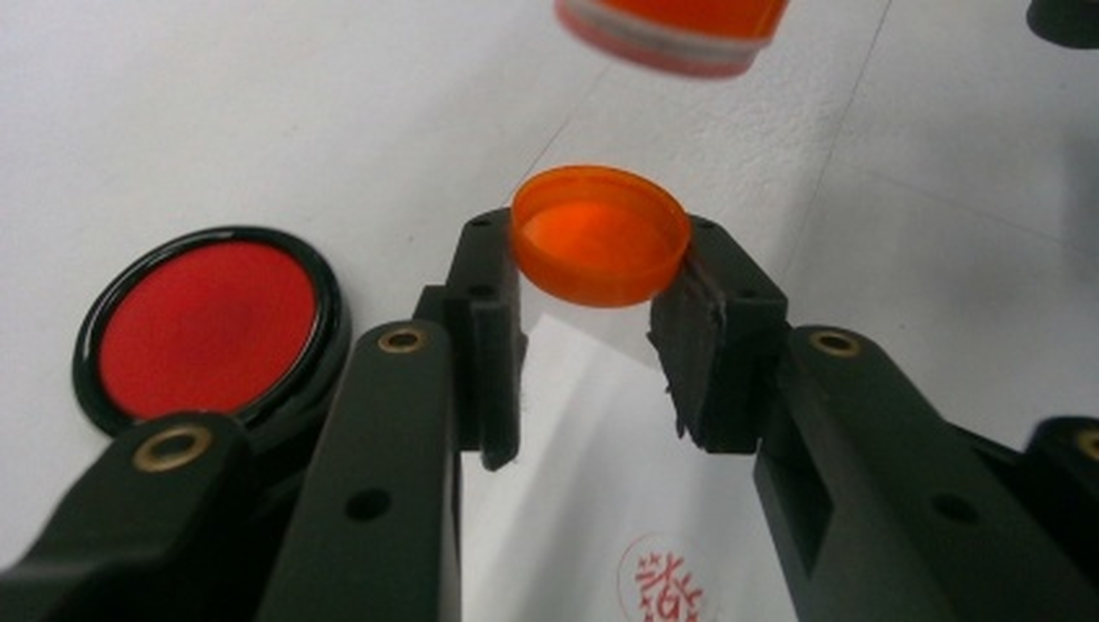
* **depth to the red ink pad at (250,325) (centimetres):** 15.2
